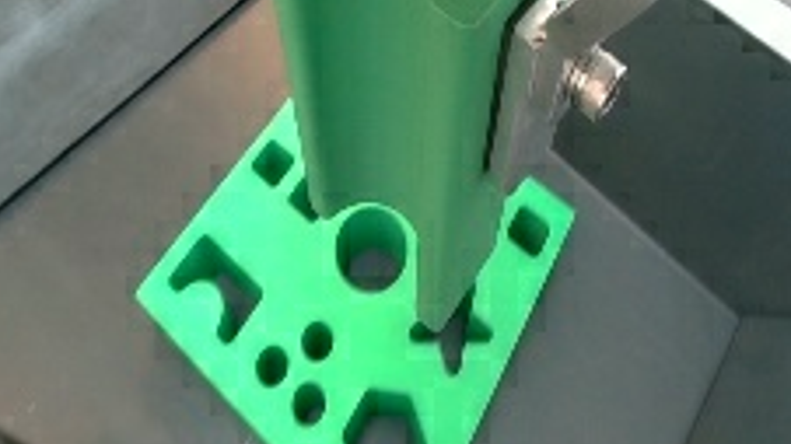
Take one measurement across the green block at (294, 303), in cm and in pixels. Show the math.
Physical size ≈ 23.9 cm
Edges: (171, 245), (491, 396)
Size in pixels = √((491 - 171)² + (396 - 245)²) = 354 px
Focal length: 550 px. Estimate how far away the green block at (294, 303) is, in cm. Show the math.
Depth = focal length × physical size / size in pixels = 550 × 23.9 / 354 = 37.1 cm
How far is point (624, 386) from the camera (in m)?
0.408
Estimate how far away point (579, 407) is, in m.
0.402
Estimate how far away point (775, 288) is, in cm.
40.1
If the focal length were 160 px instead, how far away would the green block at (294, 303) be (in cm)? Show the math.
Depth = focal length × physical size / size in pixels = 160 × 23.9 / 354 = 10.8 cm
